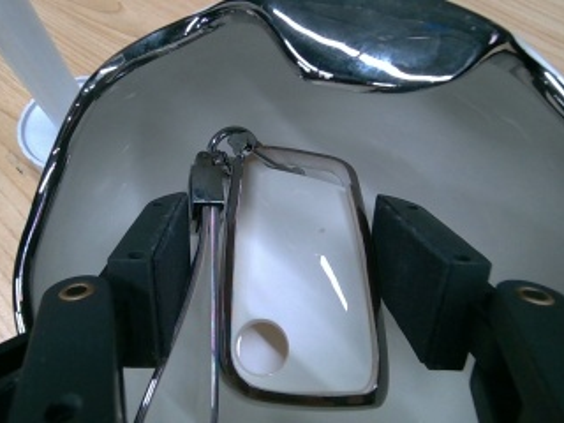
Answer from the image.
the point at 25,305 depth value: 70 mm
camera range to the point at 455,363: 77 mm
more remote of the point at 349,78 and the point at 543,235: the point at 543,235
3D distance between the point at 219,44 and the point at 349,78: 36 mm
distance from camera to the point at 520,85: 83 mm
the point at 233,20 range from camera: 80 mm
